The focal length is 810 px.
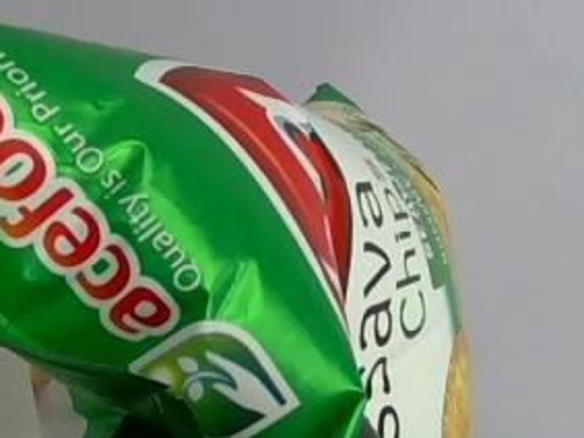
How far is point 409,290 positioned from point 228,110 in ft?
0.157

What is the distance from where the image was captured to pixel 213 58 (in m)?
0.476

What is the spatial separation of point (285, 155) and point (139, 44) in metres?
0.385

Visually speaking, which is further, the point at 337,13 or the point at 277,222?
the point at 337,13

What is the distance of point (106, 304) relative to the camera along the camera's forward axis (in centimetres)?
9.7

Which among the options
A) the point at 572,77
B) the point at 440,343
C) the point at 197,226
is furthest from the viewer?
the point at 572,77

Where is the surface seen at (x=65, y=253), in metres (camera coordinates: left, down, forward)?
(0.028, 0.004, 0.097)

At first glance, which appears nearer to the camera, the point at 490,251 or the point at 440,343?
the point at 440,343

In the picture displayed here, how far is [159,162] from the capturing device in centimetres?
10.3

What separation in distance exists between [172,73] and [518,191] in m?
0.360

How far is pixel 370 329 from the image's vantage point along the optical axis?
0.128 metres

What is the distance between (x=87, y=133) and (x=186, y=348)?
1.16 inches

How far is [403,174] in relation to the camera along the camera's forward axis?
161mm

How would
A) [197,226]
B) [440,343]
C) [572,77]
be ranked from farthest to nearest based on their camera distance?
1. [572,77]
2. [440,343]
3. [197,226]

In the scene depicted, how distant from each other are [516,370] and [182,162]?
41.2 centimetres

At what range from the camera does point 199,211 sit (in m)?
0.102

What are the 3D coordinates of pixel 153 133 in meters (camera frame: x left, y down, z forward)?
(0.018, -0.011, 0.106)

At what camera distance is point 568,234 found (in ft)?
1.481

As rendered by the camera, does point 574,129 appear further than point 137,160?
Yes

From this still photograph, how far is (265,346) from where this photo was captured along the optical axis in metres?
0.098

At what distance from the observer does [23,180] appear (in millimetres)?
97

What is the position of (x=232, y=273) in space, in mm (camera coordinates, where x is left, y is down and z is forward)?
(7, 7, 100)
